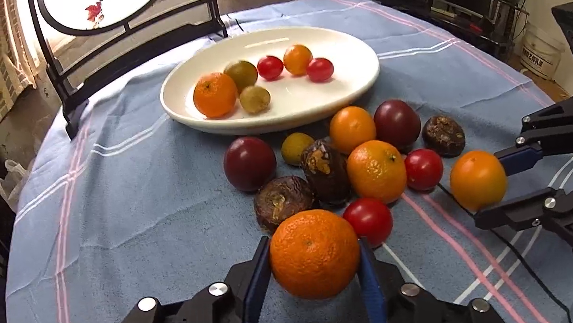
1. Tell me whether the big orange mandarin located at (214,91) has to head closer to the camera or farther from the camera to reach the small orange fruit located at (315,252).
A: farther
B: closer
B
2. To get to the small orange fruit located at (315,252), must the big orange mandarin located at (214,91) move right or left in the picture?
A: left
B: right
B
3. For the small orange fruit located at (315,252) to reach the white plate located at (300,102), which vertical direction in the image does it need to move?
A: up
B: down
A
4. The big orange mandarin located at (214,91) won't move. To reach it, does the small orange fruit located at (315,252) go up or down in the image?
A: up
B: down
A
